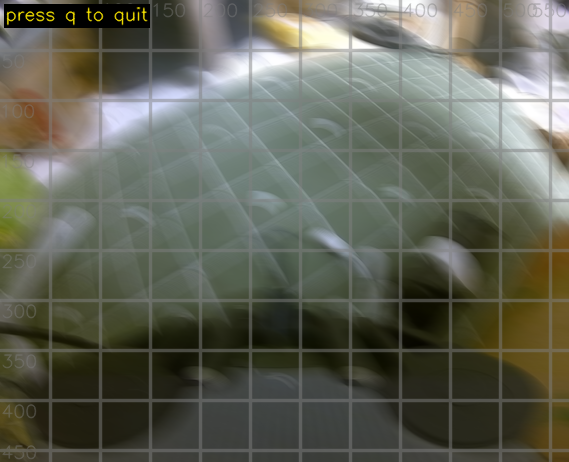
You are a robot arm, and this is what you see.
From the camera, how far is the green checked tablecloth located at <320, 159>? 0.220 m
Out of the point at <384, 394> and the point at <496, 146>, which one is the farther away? the point at <496, 146>
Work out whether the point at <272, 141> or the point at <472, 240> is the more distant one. the point at <272, 141>
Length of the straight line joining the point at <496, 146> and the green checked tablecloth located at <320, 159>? 0.251 m
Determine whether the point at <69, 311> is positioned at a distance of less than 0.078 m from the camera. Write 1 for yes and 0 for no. 0
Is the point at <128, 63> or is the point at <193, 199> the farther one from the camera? the point at <128, 63>
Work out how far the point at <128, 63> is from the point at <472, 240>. 0.403 m
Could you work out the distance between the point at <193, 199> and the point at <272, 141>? 0.090 m
